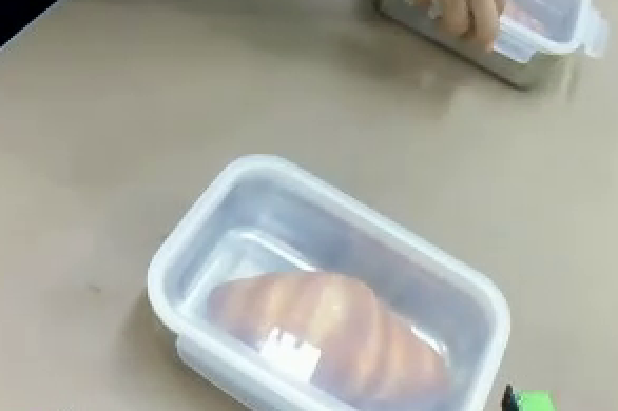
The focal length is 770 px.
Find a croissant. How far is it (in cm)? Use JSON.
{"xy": [374, 365], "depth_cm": 42.2}
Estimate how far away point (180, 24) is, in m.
0.604
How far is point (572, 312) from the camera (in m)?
0.527
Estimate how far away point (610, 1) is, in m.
0.804
